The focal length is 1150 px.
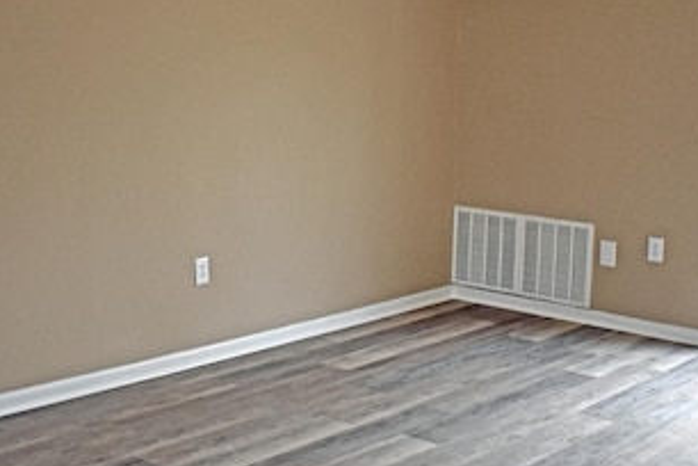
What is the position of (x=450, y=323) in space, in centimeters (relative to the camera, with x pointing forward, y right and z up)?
(604, 52, -46)

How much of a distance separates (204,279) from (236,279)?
0.20 meters

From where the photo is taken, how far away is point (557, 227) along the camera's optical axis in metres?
6.14

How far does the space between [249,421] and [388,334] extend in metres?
1.44

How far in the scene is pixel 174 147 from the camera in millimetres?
4943

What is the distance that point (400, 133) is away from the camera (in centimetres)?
614

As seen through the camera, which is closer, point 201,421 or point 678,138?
point 201,421

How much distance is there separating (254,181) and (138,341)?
0.94m

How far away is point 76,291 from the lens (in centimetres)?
464

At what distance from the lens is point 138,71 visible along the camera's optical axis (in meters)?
4.74

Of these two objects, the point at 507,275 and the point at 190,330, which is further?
the point at 507,275

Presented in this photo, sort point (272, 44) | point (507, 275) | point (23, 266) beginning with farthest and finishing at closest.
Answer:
point (507, 275) > point (272, 44) > point (23, 266)

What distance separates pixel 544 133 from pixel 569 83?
0.99 ft

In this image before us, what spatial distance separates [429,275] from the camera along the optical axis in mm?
6458

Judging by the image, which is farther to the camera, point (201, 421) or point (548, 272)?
point (548, 272)

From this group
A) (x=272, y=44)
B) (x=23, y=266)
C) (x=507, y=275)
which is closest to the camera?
(x=23, y=266)

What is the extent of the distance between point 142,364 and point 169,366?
0.15 meters

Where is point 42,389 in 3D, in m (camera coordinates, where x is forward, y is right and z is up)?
(4.54, -1.21, -0.62)

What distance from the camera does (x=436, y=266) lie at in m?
6.50

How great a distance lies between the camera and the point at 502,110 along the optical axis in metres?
6.26

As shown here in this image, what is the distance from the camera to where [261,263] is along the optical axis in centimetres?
544

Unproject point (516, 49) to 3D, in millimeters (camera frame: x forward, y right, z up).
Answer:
(6157, 892, 981)

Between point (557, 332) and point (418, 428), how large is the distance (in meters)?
1.66
